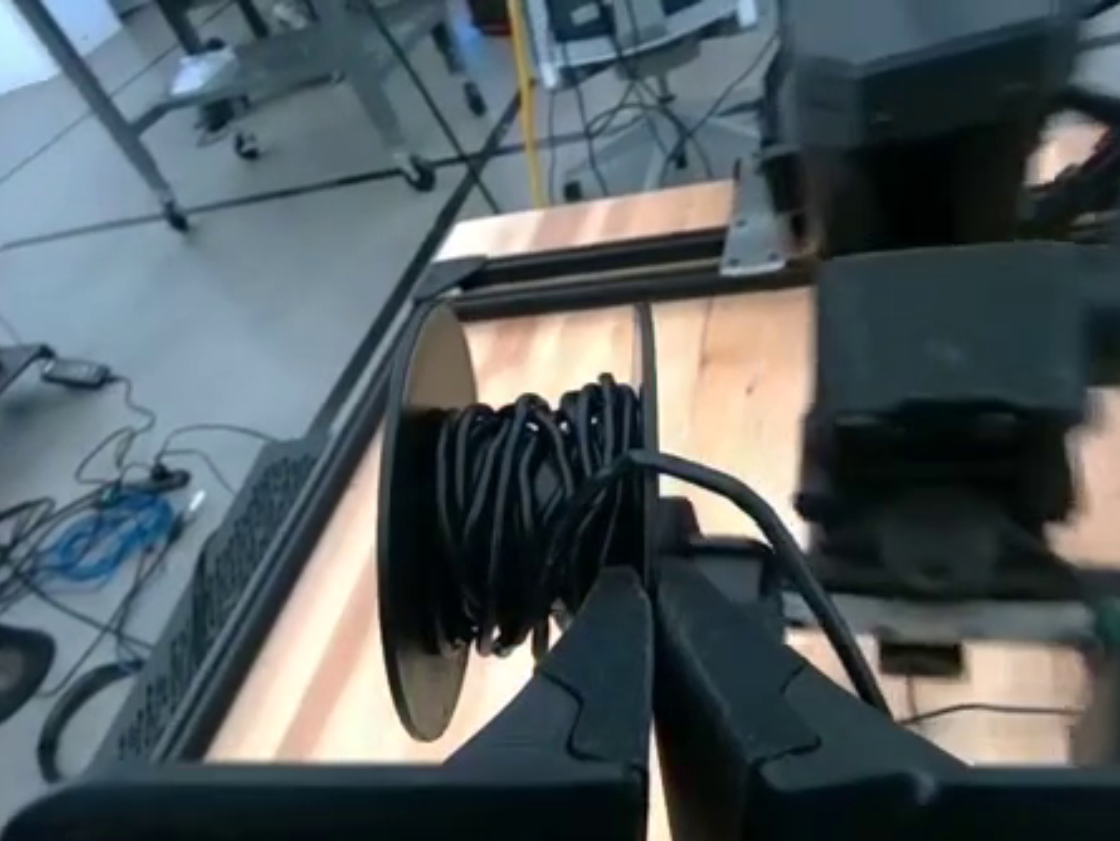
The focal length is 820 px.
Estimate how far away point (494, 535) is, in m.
0.124
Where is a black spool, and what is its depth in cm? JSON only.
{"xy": [484, 467], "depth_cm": 12.8}
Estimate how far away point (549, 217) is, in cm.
83.8
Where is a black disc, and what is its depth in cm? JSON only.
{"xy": [406, 550], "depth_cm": 12.2}
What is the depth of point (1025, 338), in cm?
14.7
